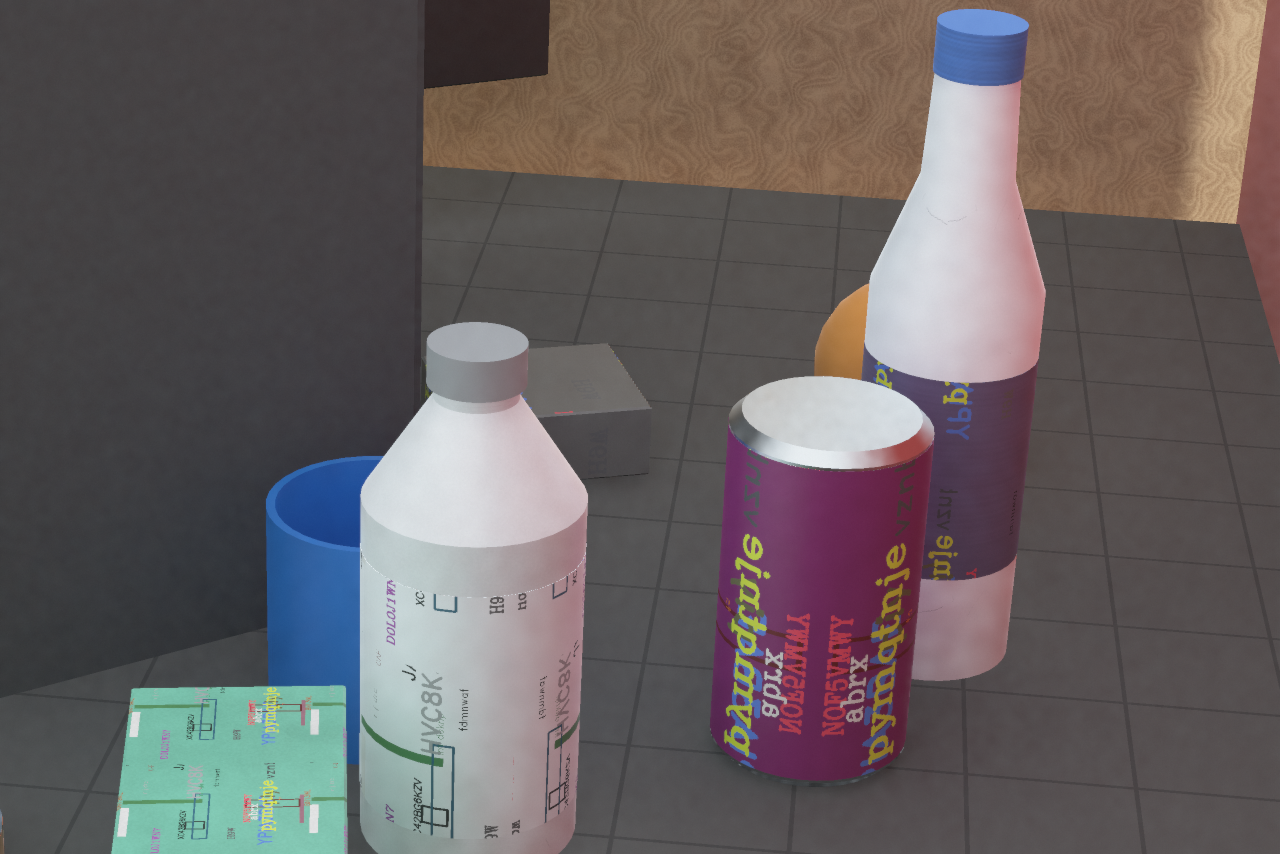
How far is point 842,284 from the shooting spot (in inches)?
52.52

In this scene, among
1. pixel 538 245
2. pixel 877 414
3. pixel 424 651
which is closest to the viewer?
pixel 424 651

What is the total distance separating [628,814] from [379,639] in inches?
4.44

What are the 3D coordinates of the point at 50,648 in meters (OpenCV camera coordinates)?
(-0.201, 0.075, 0.962)

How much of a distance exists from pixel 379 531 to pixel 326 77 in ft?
0.597

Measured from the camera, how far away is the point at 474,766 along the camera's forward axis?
2.800ft

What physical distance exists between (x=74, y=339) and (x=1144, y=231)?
0.664 m

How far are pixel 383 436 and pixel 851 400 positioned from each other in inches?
7.33

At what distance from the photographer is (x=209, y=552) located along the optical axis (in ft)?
3.228

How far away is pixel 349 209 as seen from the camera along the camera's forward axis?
96.3 centimetres

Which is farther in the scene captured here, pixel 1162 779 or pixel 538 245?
pixel 538 245

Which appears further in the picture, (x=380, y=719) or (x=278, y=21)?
(x=278, y=21)

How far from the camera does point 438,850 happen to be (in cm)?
86.7

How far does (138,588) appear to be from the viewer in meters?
0.973

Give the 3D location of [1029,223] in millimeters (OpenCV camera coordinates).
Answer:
(196, -102, 1420)

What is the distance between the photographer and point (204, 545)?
0.981 m

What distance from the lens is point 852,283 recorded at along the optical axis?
1336mm

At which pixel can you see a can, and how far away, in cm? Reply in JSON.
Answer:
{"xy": [819, 579], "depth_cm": 89.2}
